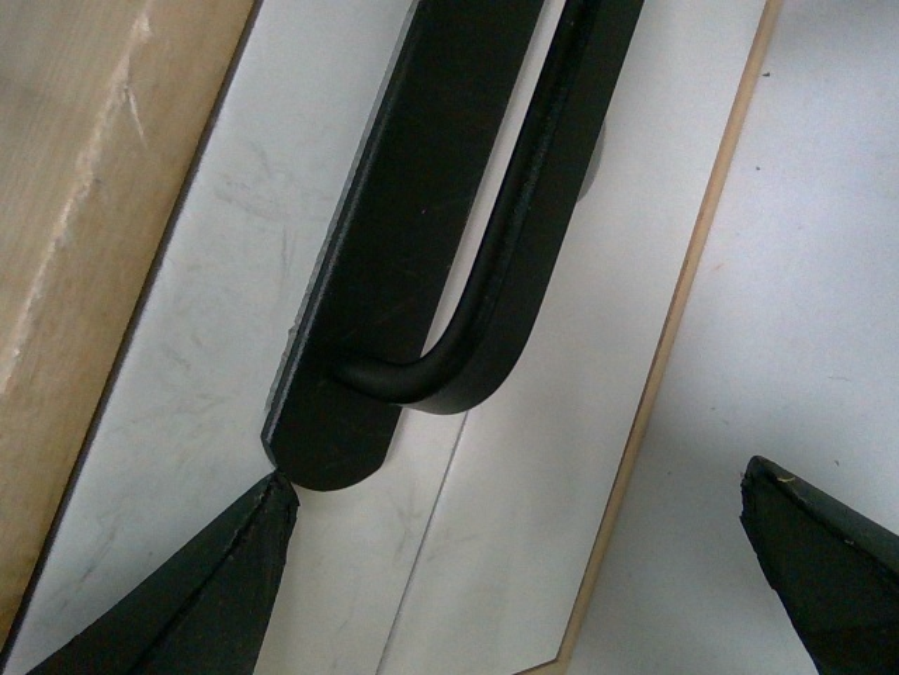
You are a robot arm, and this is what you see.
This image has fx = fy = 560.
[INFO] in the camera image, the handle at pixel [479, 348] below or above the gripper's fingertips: above
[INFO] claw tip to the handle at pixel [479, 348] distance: 30 mm
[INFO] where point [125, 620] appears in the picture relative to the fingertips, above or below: below
